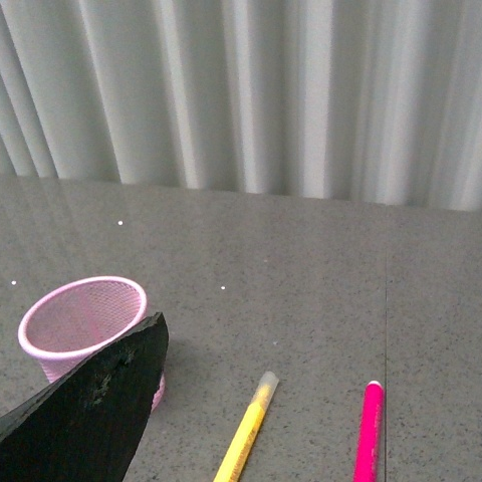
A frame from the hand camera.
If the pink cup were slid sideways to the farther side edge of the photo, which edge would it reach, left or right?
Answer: Right.
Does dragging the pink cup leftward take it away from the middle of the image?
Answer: Yes.
